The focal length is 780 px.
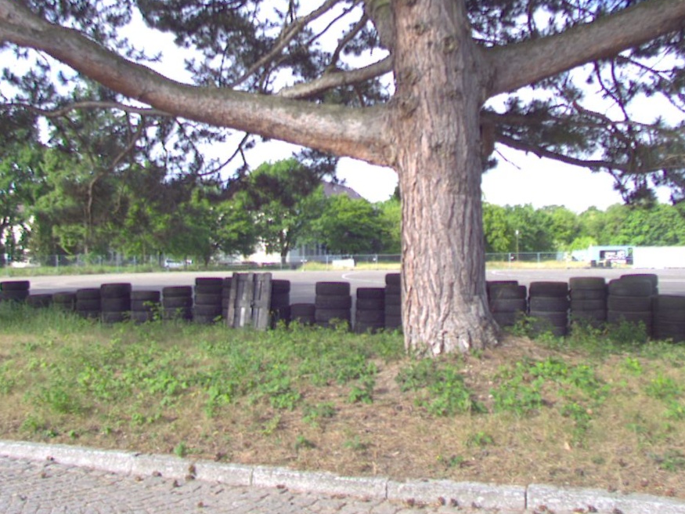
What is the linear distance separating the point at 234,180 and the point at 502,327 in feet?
25.7

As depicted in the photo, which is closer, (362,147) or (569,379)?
(569,379)

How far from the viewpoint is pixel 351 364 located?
776 cm

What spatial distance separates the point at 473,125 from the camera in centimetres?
781

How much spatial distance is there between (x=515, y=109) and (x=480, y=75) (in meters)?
1.96

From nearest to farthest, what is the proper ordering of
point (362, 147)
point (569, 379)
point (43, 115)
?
point (569, 379), point (362, 147), point (43, 115)

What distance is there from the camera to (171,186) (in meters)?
13.6

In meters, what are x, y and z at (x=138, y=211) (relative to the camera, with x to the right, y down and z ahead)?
(-3.58, -0.76, 13.51)

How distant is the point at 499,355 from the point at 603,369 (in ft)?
3.06

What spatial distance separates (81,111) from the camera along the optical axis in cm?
1225

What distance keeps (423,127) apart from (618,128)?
130 inches

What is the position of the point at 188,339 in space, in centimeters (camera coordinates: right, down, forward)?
(-242, 125, 1211)

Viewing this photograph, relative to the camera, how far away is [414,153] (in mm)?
7829

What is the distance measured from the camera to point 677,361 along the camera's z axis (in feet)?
28.3

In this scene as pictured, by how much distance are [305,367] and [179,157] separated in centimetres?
628

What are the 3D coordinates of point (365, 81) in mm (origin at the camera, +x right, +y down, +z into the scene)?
(273, -2074, 9527)

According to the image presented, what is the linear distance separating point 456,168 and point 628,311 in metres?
6.44

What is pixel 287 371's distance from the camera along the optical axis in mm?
8544

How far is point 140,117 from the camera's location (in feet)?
38.0

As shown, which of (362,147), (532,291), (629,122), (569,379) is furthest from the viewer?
(532,291)

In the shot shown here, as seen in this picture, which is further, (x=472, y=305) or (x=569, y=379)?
(x=472, y=305)

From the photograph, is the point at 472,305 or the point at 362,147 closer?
the point at 472,305

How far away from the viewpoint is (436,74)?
7695 mm
